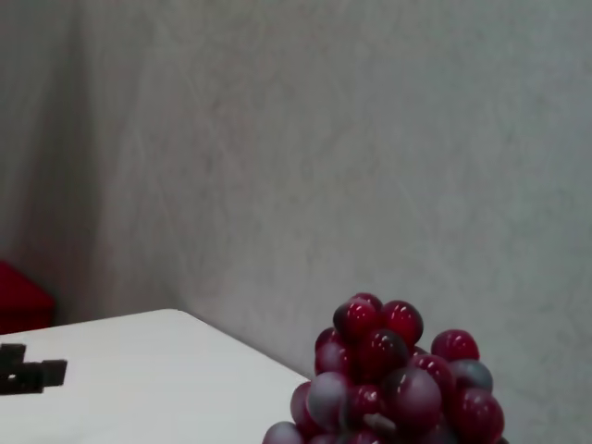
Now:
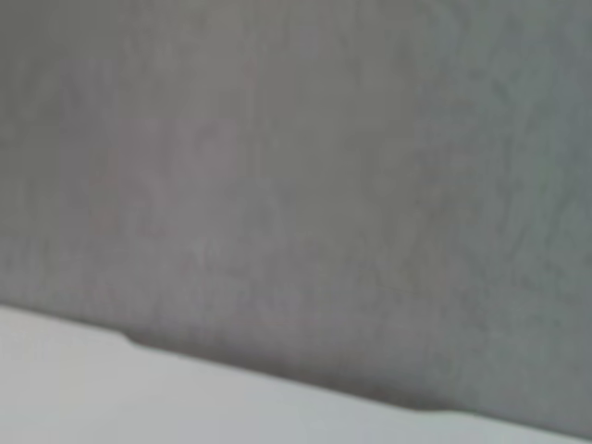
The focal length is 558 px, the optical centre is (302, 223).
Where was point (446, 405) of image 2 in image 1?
out of view
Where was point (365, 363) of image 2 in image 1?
out of view
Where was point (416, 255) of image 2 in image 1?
out of view
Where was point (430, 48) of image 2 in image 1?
out of view
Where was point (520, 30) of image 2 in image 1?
out of view
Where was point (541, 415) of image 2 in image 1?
out of view
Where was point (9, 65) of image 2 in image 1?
[313, 120]
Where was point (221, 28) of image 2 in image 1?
[566, 112]
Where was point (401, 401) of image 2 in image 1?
out of view
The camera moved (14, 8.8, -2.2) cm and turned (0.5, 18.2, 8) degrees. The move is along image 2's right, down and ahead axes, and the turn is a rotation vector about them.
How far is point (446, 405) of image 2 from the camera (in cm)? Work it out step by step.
Same point in image 1: out of view, so can't triangulate
Estimated depth ≈ 56.0 cm
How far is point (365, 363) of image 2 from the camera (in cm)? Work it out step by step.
Same point in image 1: out of view, so can't triangulate
Estimated depth ≈ 58.3 cm
